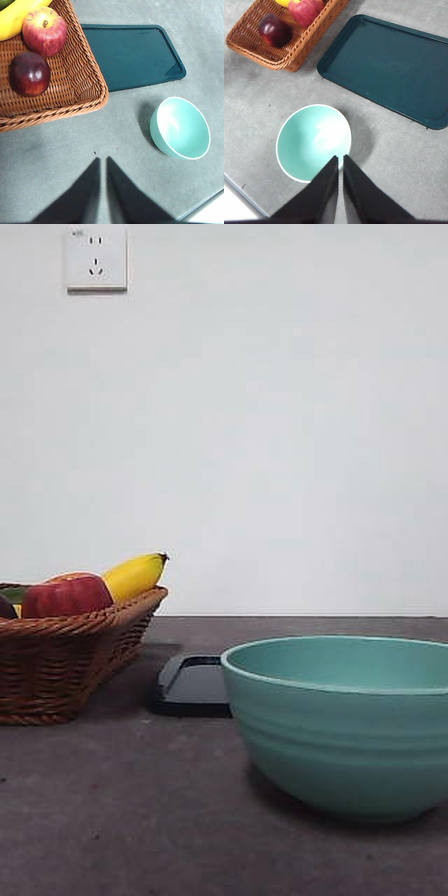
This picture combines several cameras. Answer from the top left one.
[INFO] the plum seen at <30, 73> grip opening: 5.7 centimetres
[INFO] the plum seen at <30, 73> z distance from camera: 29.3 centimetres
